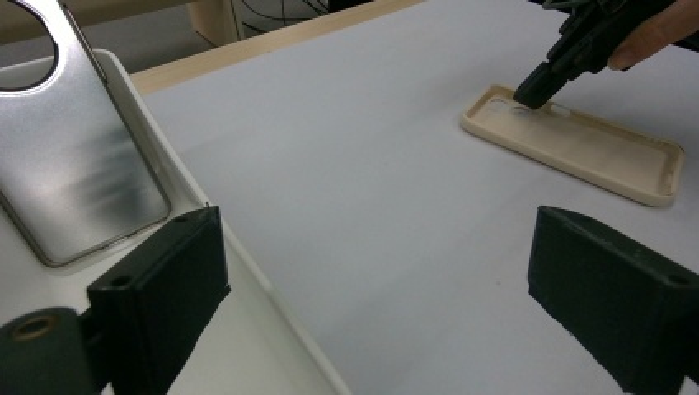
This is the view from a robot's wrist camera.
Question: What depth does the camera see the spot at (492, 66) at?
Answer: 40.9 cm

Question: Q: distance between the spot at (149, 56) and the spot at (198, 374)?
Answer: 209.3 cm

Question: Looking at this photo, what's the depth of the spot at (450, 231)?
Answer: 24.7 cm

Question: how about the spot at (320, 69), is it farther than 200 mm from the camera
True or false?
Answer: true

